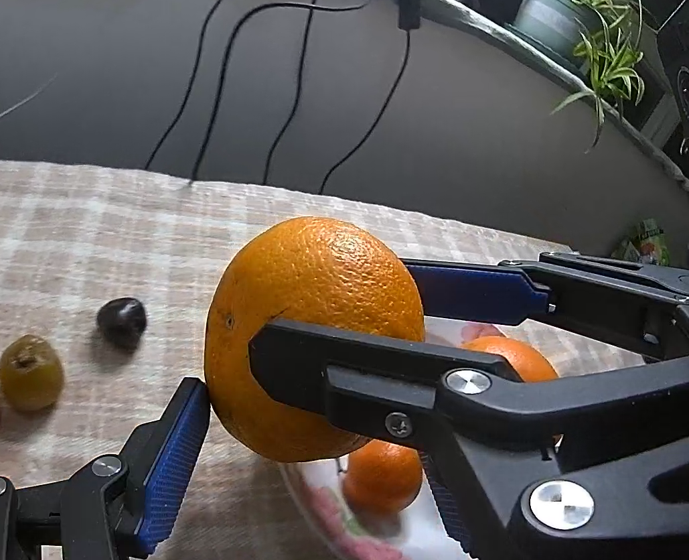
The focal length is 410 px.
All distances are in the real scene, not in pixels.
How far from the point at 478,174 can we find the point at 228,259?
0.412 meters

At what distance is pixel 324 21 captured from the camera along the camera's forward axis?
347 mm

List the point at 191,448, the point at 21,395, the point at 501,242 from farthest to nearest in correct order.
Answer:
the point at 501,242, the point at 21,395, the point at 191,448

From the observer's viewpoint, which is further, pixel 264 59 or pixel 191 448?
pixel 264 59

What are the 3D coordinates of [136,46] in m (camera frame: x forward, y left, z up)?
(0.308, 0.192, 0.223)

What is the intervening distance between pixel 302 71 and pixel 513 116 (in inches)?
11.09

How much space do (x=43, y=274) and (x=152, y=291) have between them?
64mm

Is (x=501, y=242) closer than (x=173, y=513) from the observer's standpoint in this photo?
No

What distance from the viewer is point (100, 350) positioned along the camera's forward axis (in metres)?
0.172

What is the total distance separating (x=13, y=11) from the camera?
0.232 meters

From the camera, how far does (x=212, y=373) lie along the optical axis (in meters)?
0.105

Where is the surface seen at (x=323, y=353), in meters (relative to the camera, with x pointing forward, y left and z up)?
(0.079, 0.004, -0.014)

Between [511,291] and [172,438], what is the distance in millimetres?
106

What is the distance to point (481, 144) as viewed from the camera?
503 millimetres

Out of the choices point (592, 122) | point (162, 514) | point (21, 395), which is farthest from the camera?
point (592, 122)

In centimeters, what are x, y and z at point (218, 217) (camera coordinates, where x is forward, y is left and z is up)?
(27.0, 8.5, 4.3)

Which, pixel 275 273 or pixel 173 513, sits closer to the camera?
pixel 173 513

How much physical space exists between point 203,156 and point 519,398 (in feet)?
1.419

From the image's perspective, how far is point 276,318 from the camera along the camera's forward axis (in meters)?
0.087

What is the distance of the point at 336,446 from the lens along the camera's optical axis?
101 millimetres

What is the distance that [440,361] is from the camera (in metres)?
0.066

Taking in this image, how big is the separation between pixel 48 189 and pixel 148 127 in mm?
186

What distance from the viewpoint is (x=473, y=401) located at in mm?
54
